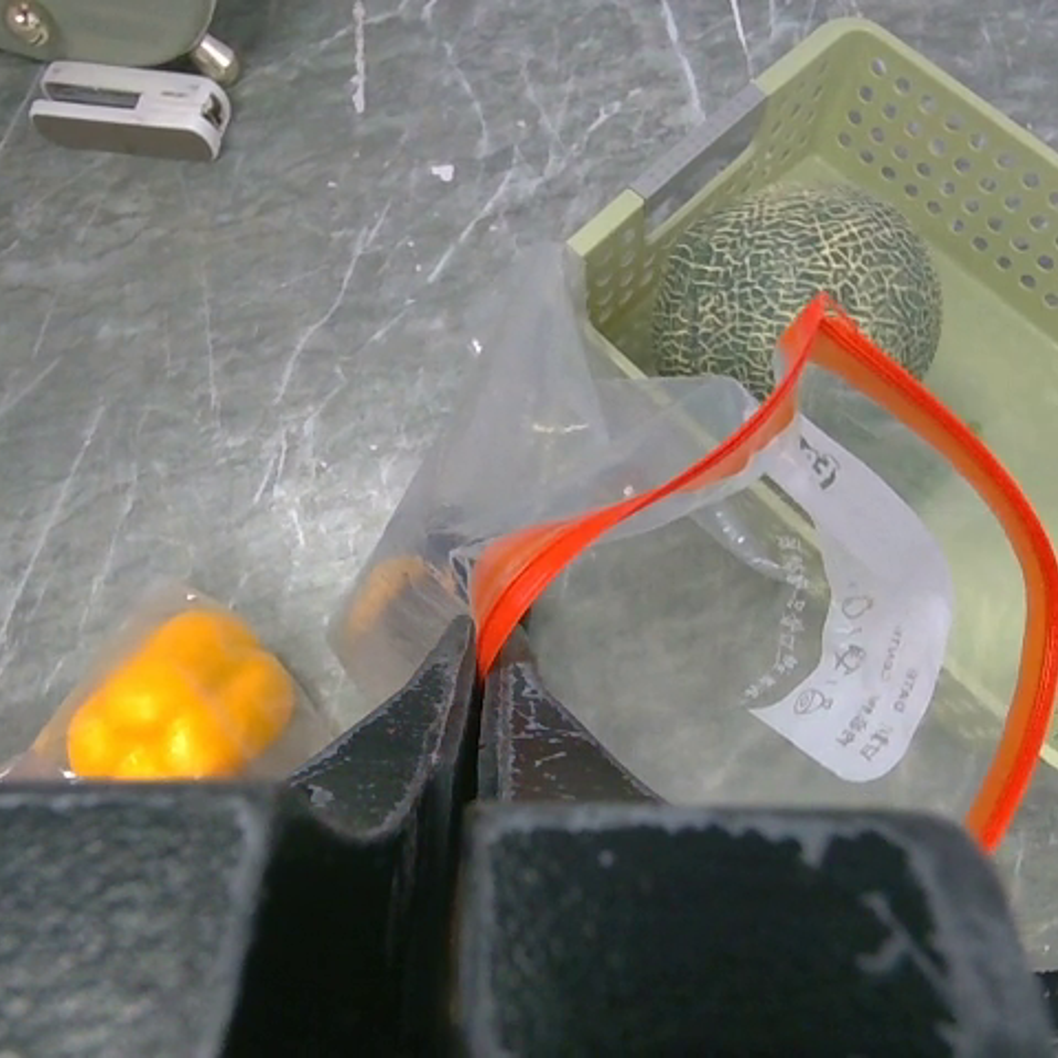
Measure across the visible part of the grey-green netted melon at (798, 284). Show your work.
True span ≈ 11.1 cm
Edge pixels: (655, 303), (933, 267)
Span in pixels = sqrt((933 - 655)^2 + (303 - 267)^2) = 280 px
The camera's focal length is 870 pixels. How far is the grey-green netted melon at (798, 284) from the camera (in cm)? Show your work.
Distance = focal length * true span / span in pixels = 870 * 11.1 / 280 = 34.5 cm
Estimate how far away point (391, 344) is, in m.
0.45
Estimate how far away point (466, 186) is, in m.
0.48
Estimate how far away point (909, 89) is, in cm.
39.6
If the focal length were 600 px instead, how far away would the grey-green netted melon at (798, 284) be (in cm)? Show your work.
Distance = focal length * true span / span in pixels = 600 * 11.1 / 280 = 23.8 cm
